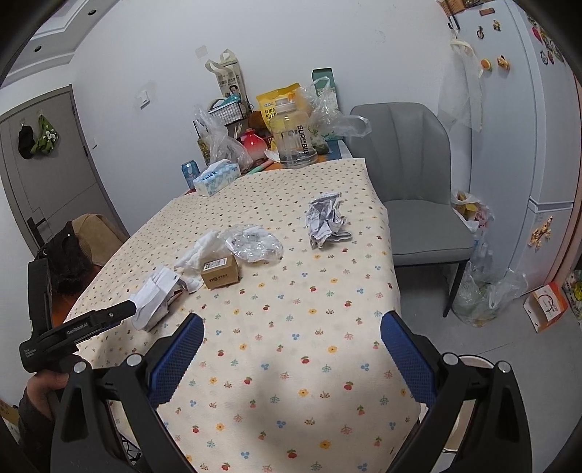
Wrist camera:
Point (x=362, y=100) is at a depth of 84.4 centimeters.
Looking through the camera, point (x=228, y=157) is about 77.3 centimeters away.
Seen from the camera, point (x=194, y=425) lies at a depth of 14.2 centimeters.
Measured in 3D, the distance from point (x=386, y=169) to point (x=362, y=100) is 35.9 centimeters.
The camera is separated from point (x=478, y=255) by 79.2 centimeters.
Seen from the camera, point (x=155, y=79) lies at a depth of 85.1 centimeters.
